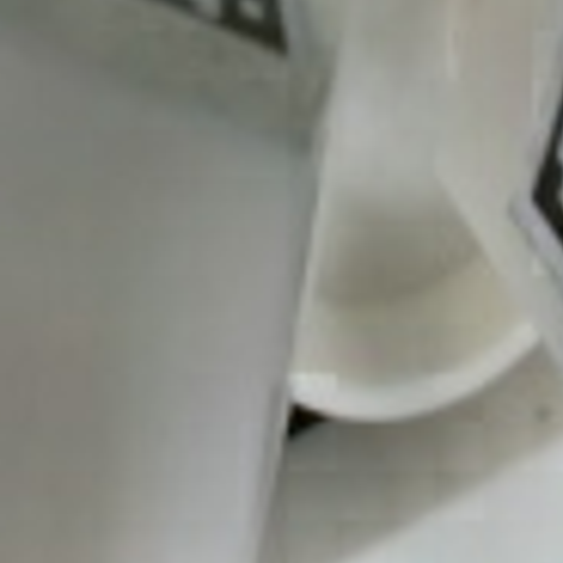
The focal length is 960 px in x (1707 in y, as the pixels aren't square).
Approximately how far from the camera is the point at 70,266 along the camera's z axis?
3.32 inches

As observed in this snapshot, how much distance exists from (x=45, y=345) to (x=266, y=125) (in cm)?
2.2

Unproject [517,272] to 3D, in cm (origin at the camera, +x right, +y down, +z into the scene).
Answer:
(3.4, -0.1, 13.9)

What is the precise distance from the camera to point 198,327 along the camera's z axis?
0.086 meters

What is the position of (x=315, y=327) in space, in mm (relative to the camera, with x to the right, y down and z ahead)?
(6, 5, 179)

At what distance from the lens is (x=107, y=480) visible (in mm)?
88

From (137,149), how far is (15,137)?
0.010 meters

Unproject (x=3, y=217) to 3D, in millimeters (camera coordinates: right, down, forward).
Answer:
(-24, -3, 83)

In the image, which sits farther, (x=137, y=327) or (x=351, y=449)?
(x=351, y=449)

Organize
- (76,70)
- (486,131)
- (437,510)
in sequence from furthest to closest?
(437,510), (486,131), (76,70)

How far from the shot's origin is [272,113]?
0.290ft

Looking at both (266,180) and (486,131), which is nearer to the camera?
(266,180)

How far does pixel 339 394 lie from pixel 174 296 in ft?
0.282

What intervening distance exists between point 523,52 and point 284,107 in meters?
0.066

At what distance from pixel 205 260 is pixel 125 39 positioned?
0.56 inches

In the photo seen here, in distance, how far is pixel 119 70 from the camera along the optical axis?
83 millimetres

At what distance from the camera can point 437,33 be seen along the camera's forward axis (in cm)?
17.8

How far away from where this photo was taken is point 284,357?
3.50 inches

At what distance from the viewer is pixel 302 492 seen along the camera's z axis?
0.189 m

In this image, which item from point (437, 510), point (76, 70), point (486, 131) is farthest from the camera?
point (437, 510)

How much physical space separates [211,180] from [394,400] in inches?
3.59

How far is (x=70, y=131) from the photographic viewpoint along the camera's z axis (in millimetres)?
82

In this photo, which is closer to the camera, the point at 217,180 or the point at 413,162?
the point at 217,180
